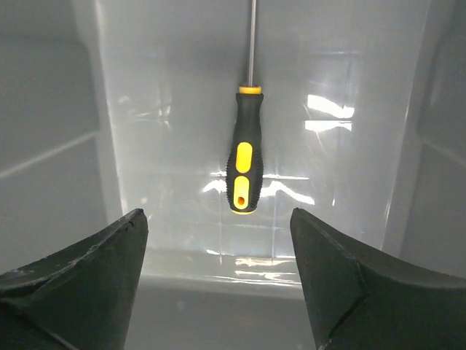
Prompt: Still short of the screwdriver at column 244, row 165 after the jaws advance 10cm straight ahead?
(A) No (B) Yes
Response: A

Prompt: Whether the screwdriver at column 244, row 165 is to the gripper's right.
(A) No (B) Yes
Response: B

